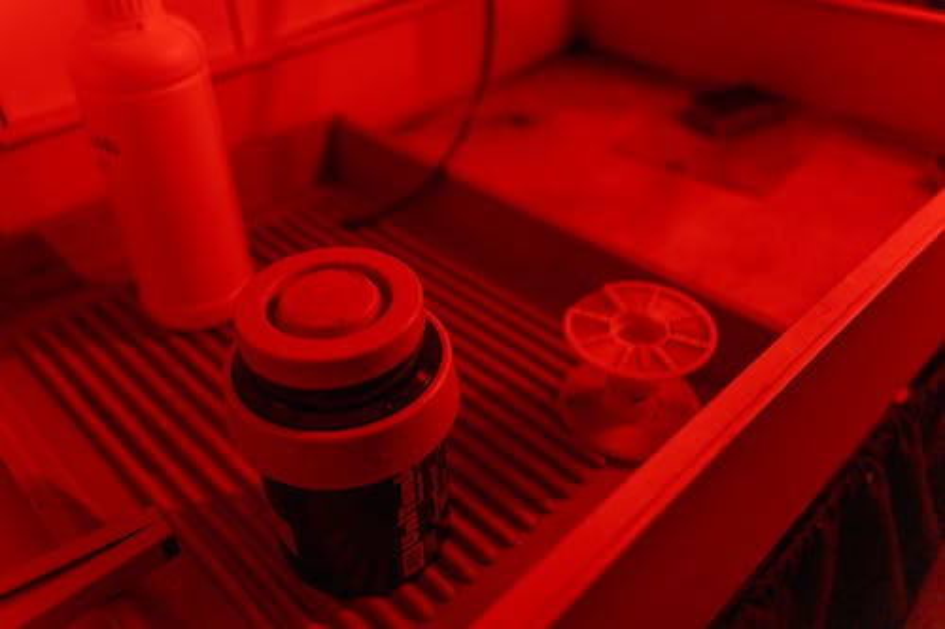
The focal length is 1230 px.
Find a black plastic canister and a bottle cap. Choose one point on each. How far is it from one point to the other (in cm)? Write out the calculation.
Black plastic canister: pixel (344, 414), depth ≈ 52.2 cm
Bottle cap: pixel (329, 318), depth ≈ 52.0 cm
Difference across the image ≈ 4.1 cm
Depth difference = 52.2 - 52.0 = 0.2 cm
Straight-line distance = √(difference across the image² + depth difference²) = √(4.1² + 0.2²) = 4.1 cm
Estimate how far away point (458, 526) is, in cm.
61.0
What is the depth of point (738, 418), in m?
0.531
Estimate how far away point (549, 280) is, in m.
0.769
